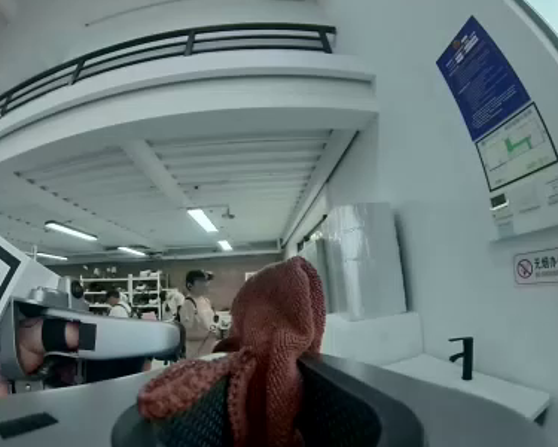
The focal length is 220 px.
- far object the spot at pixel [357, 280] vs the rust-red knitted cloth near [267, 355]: the spot at pixel [357, 280]
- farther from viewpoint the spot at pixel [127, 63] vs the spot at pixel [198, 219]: the spot at pixel [198, 219]
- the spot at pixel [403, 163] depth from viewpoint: 129cm
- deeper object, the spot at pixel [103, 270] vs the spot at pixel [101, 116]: the spot at pixel [103, 270]
